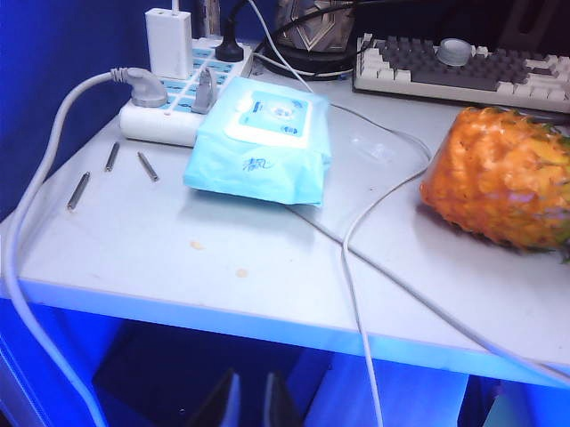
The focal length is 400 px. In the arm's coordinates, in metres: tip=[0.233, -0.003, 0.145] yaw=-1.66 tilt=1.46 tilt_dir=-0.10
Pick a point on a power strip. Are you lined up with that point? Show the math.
Power strip: pixel (170, 107)
Going straight down, the gripper lands: below the image
Gap right in the image ≈ -0.120 m
Gap up in the image ≈ 0.366 m
Image right, in the arm's axes = (cos(yaw), sin(yaw)) = (cos(-1.66), sin(-1.66)) = (-0.089, -0.996)
Image up, in the arm's axes = (-sin(yaw), cos(yaw)) = (0.996, -0.089)
Move = gap right × image right + gap up × image up = -0.120 × (-0.089, -0.996) + 0.366 × (0.996, -0.089) = (0.375, 0.087) m
Goal = tip + move = (0.233, -0.003) + (0.375, 0.087) = (0.608, 0.084) m
Length of the move = √(0.375² + 0.087²) = 0.385 m
Lined up (within 0.02 m)? 0.385 ≥ 0.02, so no
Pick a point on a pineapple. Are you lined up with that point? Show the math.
Pineapple: pixel (503, 182)
Going straight down, the gripper lands: below the image
Gap right in the image ≈ 0.170 m
Gap up in the image ≈ 0.209 m
Image right, in the arm's axes = (cos(yaw), sin(yaw)) = (cos(-1.66), sin(-1.66)) = (-0.089, -0.996)
Image up, in the arm's axes = (-sin(yaw), cos(yaw)) = (0.996, -0.089)
Move = gap right × image right + gap up × image up = 0.170 × (-0.089, -0.996) + 0.209 × (0.996, -0.089) = (0.193, -0.188) m
Goal = tip + move = (0.233, -0.003) + (0.193, -0.188) = (0.426, -0.191) m
Length of the move = √(0.193² + (-0.188)²) = 0.269 m
Lined up (within 0.02 m)? 0.269 ≥ 0.02, so no
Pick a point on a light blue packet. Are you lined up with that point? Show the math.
Light blue packet: pixel (263, 143)
Going straight down, the gripper lands: below the image
Gap right in the image ≈ -0.014 m
Gap up in the image ≈ 0.272 m
Image right, in the arm's axes = (cos(yaw), sin(yaw)) = (cos(-1.66), sin(-1.66)) = (-0.089, -0.996)
Image up, in the arm's axes = (-sin(yaw), cos(yaw)) = (0.996, -0.089)
Move = gap right × image right + gap up × image up = -0.014 × (-0.089, -0.996) + 0.272 × (0.996, -0.089) = (0.272, -0.010) m
Goal = tip + move = (0.233, -0.003) + (0.272, -0.010) = (0.505, -0.013) m
Length of the move = √(0.272² + (-0.010)²) = 0.272 m
Lined up (within 0.02 m)? 0.272 ≥ 0.02, so no
